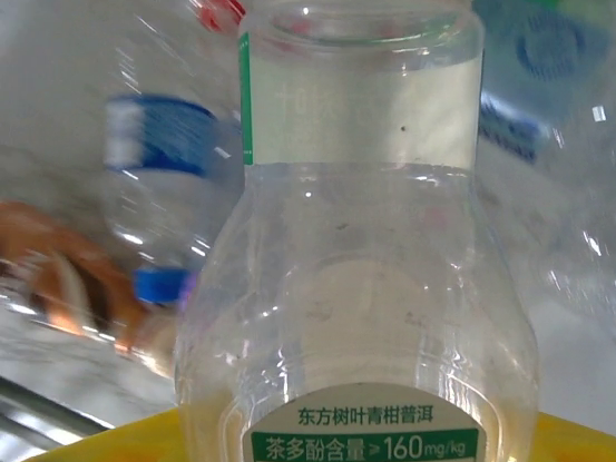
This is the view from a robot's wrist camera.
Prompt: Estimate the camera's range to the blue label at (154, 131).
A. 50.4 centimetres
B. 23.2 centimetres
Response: B

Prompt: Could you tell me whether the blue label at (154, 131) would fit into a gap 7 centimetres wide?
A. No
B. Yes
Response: B

